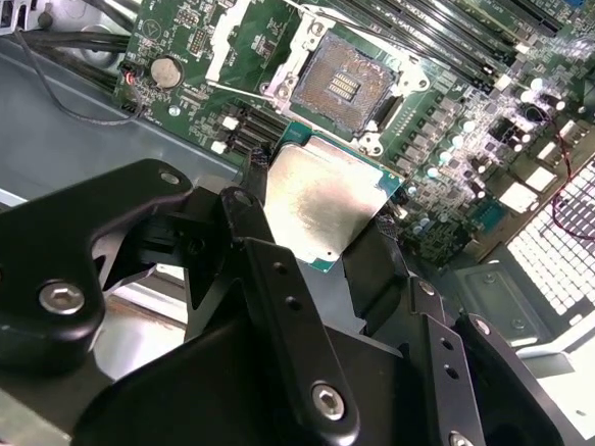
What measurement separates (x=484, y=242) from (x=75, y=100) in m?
0.323

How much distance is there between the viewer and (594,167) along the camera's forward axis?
27.3 centimetres

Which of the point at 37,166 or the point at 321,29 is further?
the point at 321,29

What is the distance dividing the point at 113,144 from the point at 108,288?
19.0 centimetres

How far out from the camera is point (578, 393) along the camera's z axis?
0.507 meters

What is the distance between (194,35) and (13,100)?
0.391 ft

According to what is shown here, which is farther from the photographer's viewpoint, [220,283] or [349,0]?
[349,0]

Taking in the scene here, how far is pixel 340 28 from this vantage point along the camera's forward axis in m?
0.265

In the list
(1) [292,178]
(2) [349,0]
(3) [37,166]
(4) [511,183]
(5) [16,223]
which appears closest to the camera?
(5) [16,223]

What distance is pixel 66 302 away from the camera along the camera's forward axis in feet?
0.198

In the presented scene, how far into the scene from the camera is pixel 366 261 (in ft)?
0.474

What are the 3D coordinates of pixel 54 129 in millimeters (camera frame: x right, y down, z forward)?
(-146, -56, 237)

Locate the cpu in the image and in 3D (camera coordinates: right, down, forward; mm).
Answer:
(324, 202), at (9, -7, 146)

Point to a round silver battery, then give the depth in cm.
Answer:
[166,69], 27.4 cm

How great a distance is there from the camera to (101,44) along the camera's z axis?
280 mm

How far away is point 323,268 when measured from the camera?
164 mm

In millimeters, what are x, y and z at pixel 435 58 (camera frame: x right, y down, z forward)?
(93, -111, 274)

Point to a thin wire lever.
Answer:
(287, 0)

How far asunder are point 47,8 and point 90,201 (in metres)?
0.273

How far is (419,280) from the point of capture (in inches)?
4.96
